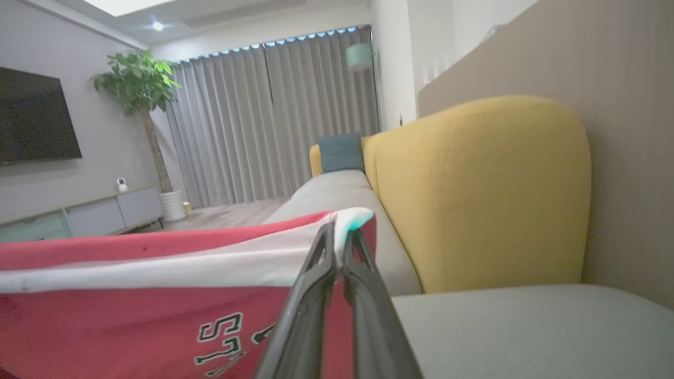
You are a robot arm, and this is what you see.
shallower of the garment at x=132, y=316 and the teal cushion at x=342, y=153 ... the garment
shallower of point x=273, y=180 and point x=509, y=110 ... point x=509, y=110
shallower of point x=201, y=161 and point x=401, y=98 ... point x=401, y=98
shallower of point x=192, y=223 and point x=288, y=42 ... point x=192, y=223
